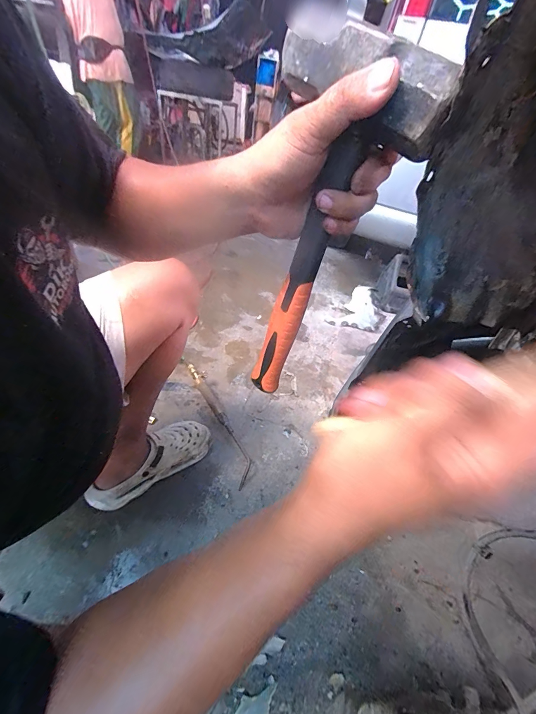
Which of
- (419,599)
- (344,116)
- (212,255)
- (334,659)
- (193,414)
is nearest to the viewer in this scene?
(344,116)

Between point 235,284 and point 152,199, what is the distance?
4.100 feet

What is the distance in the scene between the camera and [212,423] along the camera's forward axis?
0.90m

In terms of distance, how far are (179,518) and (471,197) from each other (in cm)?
75.8

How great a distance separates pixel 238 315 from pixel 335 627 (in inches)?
41.81

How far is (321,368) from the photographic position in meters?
1.12

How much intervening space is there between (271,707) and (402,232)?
4.936 feet

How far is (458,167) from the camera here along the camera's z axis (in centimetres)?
24.8

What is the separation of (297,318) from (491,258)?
201 millimetres

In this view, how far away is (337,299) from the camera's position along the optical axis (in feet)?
5.02

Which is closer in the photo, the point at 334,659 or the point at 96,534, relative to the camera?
the point at 334,659

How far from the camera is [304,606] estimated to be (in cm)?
59.7

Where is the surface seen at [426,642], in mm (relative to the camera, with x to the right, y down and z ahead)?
(294, 531, 570)

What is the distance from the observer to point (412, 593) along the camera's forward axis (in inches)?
24.35

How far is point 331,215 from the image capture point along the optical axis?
276mm

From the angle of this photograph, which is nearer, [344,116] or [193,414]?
[344,116]

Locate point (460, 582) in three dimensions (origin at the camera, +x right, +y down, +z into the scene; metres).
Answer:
(0.400, 0.471, 0.643)

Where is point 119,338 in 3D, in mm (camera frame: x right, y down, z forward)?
(-254, -31, 563)

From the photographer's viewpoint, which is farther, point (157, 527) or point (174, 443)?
point (174, 443)

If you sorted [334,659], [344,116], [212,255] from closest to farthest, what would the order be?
[344,116]
[334,659]
[212,255]

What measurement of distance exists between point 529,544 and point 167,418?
0.97 metres

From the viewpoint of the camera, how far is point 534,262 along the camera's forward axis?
0.32 meters

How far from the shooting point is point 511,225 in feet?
0.95
